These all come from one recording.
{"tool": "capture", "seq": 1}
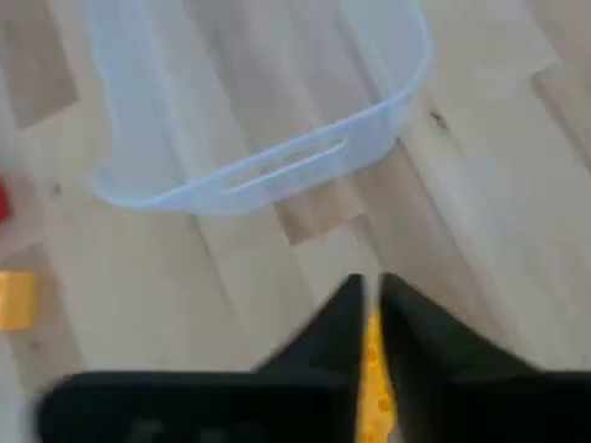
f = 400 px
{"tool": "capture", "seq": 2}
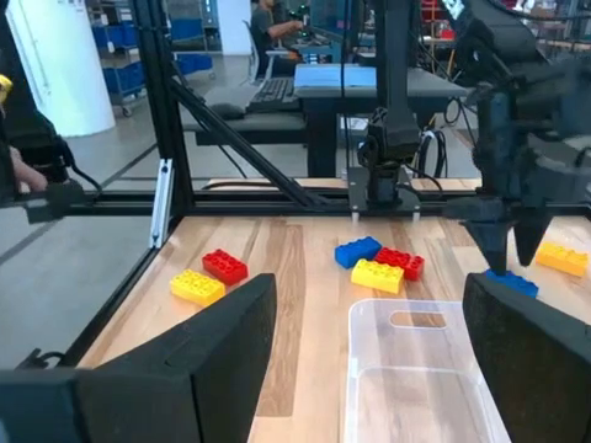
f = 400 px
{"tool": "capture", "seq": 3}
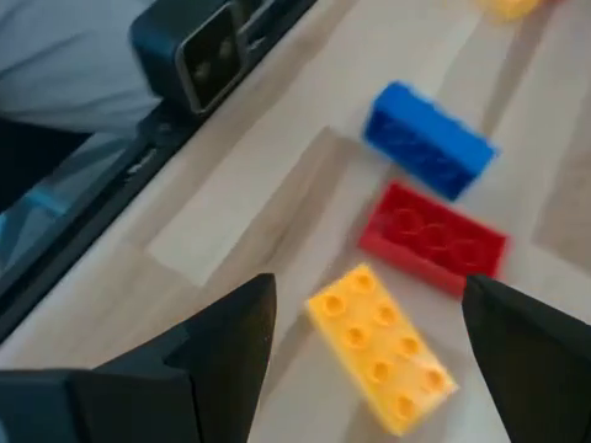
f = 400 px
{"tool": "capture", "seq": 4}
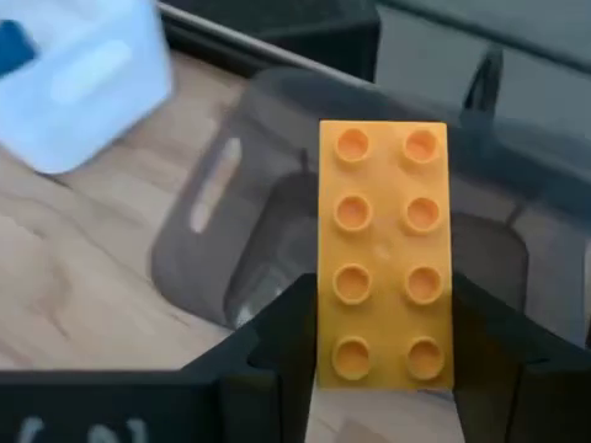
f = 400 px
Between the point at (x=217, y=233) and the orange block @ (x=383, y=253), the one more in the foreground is the orange block @ (x=383, y=253).
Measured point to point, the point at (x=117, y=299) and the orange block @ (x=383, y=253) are 8.1 inches apart.
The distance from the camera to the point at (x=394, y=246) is 3.7 inches.
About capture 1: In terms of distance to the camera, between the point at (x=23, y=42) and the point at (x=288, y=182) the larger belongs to the point at (x=23, y=42).
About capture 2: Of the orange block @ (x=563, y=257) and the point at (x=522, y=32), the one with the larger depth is the orange block @ (x=563, y=257).
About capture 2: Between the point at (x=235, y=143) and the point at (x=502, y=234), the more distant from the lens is the point at (x=235, y=143).
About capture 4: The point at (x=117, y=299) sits 9.9 inches from the camera.
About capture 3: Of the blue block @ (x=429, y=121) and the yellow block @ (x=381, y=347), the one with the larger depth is the blue block.
